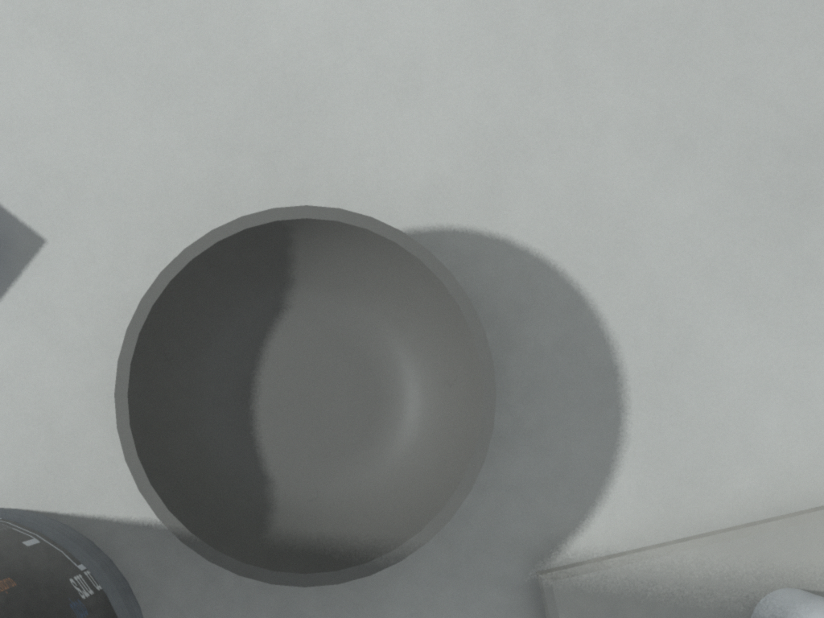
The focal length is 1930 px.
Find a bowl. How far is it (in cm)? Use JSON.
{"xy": [305, 396], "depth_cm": 46.6}
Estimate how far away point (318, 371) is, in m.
0.467
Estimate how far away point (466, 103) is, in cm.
47.6
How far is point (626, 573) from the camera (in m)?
0.455
